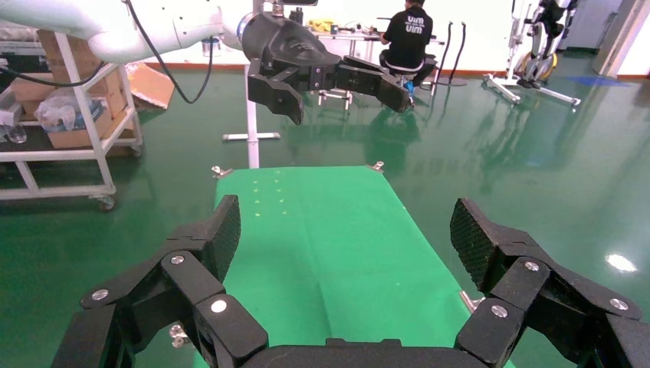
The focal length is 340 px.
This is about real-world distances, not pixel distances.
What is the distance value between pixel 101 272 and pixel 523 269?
5.482 ft

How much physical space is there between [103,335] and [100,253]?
172.6 centimetres

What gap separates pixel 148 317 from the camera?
0.09m

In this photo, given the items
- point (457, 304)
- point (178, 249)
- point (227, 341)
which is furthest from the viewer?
point (457, 304)

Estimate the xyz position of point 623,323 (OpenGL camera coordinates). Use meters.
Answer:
(0.072, -0.033, -0.080)

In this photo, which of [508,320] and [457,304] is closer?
[508,320]

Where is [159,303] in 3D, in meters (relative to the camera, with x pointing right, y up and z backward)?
(-0.048, -0.033, -0.095)

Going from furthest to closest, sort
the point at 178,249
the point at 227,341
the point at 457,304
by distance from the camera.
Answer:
the point at 457,304 → the point at 178,249 → the point at 227,341

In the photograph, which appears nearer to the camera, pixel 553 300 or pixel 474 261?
pixel 553 300

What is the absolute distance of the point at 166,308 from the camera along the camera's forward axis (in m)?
0.10

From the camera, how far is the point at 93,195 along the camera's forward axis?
1.75m

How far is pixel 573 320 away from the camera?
0.09 metres

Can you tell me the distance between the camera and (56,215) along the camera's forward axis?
1.72m

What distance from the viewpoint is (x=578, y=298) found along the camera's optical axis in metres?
0.09

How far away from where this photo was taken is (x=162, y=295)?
0.312 feet

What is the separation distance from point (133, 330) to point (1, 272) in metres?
1.88

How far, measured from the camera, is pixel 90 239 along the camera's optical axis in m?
1.56

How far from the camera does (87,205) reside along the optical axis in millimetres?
1787

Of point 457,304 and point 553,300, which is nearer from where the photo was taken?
point 553,300

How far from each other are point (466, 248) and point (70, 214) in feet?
6.94

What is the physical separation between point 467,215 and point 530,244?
0.087 ft

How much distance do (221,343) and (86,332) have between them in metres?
0.03

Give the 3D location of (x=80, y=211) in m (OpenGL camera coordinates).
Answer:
(-1.293, -0.123, -1.738)
